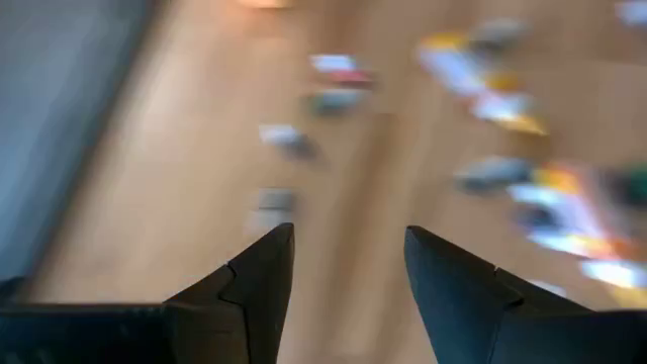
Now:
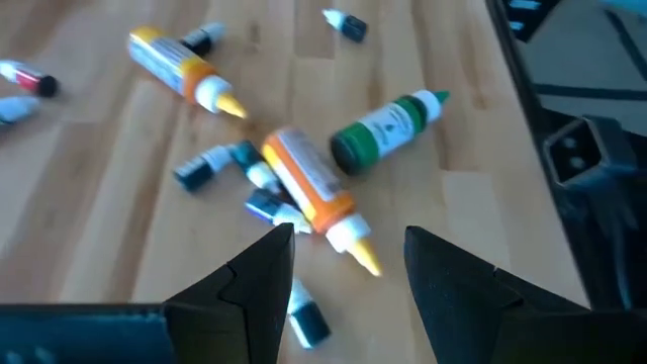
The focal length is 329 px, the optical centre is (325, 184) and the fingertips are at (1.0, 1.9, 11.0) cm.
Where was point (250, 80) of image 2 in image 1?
[535, 87]
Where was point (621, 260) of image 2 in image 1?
out of view
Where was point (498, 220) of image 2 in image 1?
out of view
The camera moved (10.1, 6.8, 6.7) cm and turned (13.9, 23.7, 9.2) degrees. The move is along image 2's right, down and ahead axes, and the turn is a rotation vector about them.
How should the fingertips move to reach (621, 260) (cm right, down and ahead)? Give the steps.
Same point in image 1: out of view, so can't triangulate
Estimated depth: about 24.6 cm
Right of the camera: about 22.4 cm
Down from the camera: about 5.7 cm
Offset = (right, down, depth) - fingertips = (22.4, 5.7, 24.6) - (1.0, 1.9, 11.0) = (21.4, 3.8, 13.6) cm
If I closed now, would that point be between the fingertips? no
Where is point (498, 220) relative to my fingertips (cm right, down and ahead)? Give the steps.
Same point in image 1: out of view, so can't triangulate
Estimated depth: about 26.0 cm
Right of the camera = (x - centre x) * depth / focal length = (498 - 325) * 26.0 / 329 = 13.7 cm
Down from the camera = (y - centre y) * depth / focal length = (220 - 184) * 26.0 / 329 = 2.8 cm
Offset = (right, down, depth) - fingertips = (13.7, 2.8, 26.0) - (1.0, 1.9, 11.0) = (12.7, 0.9, 15.0) cm
If I closed now, would that point be between the fingertips? no
